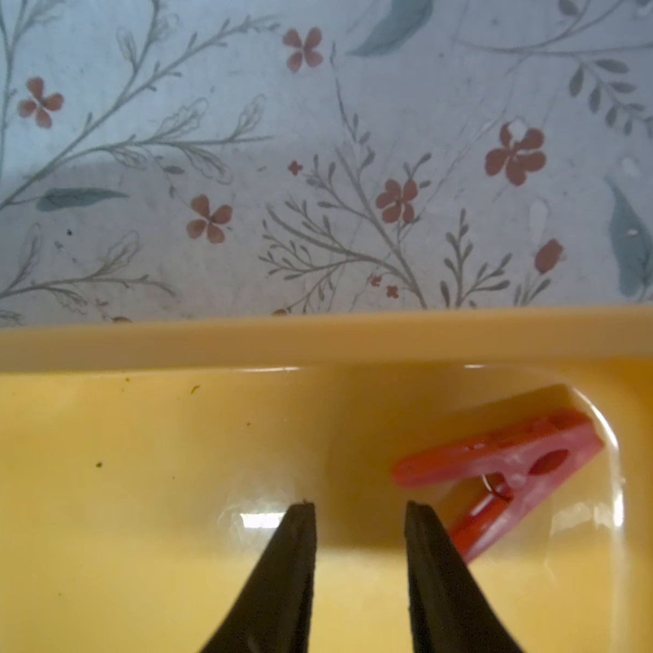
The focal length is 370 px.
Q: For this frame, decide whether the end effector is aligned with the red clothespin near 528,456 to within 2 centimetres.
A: No.
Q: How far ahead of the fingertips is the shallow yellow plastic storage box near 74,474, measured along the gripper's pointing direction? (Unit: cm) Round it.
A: 2 centimetres.
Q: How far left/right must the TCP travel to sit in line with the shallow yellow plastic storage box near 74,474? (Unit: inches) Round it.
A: Left by 4 inches.
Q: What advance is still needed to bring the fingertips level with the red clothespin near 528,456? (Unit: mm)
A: 14 millimetres.
